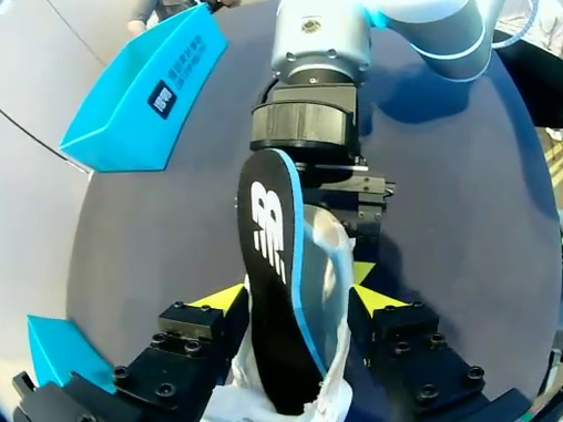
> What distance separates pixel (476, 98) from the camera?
24.4 centimeters
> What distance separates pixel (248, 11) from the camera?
52.9 centimeters
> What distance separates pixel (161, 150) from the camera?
36.1 centimeters
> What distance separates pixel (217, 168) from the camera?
33.7 centimeters
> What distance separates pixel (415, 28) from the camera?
13.4 centimeters
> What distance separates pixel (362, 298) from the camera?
9.7 centimeters
